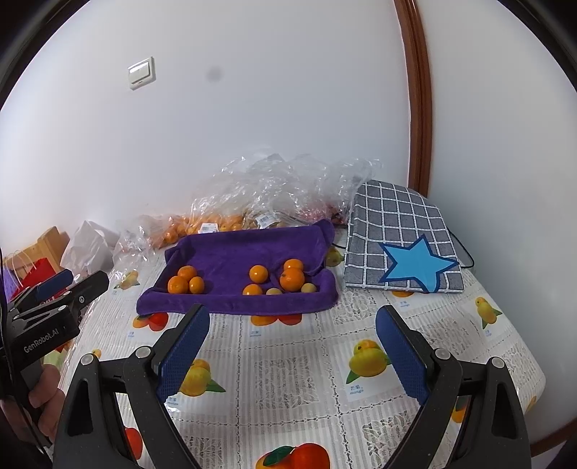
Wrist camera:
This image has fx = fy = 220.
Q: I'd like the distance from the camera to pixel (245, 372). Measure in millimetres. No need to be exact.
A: 265
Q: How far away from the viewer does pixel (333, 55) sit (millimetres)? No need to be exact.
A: 437
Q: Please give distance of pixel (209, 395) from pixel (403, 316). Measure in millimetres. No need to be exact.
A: 308
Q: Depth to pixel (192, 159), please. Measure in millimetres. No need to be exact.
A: 559
